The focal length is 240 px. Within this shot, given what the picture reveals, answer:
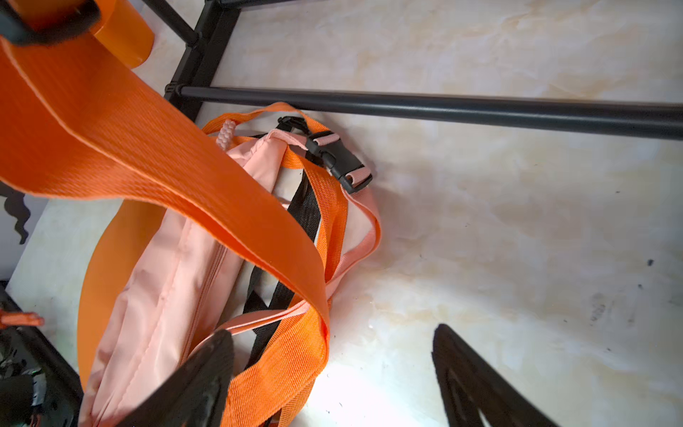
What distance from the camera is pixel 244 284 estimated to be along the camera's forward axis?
0.850 ft

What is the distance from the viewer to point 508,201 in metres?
0.201

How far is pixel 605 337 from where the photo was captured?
162 mm

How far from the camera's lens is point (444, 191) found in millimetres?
220

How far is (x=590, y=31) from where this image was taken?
0.212 m

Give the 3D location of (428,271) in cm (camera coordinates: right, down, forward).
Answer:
(8.3, 5.4, 20.7)

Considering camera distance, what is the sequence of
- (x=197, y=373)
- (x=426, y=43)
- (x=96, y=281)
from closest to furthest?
(x=197, y=373)
(x=426, y=43)
(x=96, y=281)

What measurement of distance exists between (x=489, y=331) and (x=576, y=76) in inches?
8.51

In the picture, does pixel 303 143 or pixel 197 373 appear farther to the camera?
pixel 303 143

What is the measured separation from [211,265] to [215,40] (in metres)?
0.346

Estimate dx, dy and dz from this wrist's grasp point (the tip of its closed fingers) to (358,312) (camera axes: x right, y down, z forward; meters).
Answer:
(0.023, 0.041, 0.123)

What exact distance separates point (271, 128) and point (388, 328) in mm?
246

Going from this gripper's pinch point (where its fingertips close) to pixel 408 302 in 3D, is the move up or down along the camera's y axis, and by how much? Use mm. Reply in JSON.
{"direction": "down", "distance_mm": 27}

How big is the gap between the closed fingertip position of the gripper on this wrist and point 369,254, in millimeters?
126

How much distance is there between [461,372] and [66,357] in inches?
20.69

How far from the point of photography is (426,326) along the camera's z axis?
19.8 centimetres

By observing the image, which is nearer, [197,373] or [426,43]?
[197,373]

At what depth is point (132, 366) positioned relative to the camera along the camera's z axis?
197mm

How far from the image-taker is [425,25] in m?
0.272

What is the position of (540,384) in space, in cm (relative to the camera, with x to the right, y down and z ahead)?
(14.6, 11.7, 16.7)

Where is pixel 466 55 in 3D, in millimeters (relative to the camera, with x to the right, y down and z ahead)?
(138, -145, 247)

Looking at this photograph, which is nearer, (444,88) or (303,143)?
(303,143)

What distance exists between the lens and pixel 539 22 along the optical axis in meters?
0.229

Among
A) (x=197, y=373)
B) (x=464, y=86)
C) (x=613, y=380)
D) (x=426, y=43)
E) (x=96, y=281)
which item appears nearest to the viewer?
(x=197, y=373)

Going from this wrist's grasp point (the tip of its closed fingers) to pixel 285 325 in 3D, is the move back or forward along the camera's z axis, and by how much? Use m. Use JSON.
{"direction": "forward", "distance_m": 0.117}

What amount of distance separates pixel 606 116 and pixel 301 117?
254mm

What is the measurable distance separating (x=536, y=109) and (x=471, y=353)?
0.195 meters
